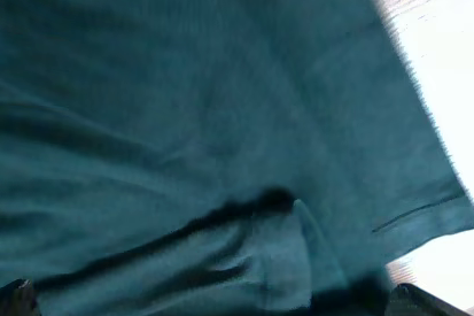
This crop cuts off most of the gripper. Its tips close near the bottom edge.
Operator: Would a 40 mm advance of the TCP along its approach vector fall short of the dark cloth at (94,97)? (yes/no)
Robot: Yes
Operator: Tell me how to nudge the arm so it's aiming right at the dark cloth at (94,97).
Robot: Left: 56 mm, up: 27 mm
